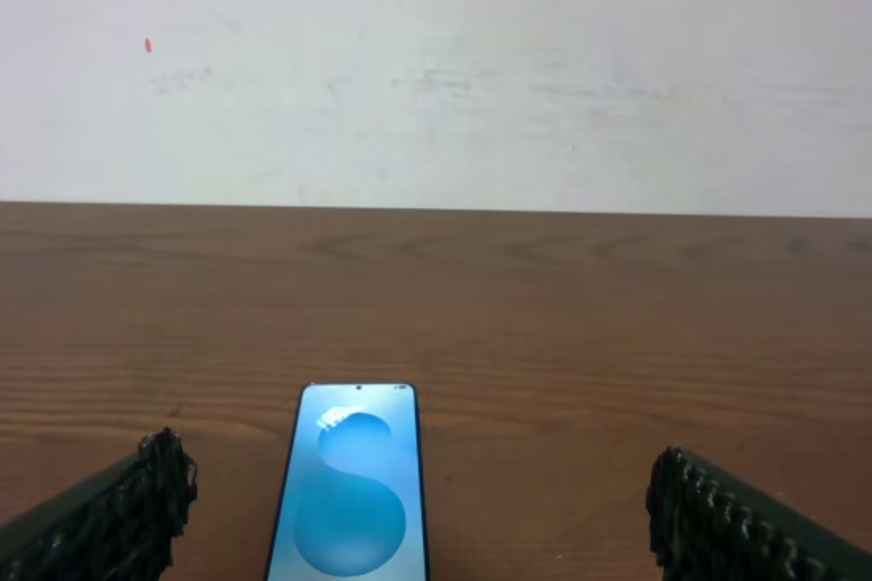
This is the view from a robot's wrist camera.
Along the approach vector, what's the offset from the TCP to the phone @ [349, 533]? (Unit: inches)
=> I'd say 4.2 inches.
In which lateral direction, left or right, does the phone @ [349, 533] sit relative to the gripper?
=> The answer is left.
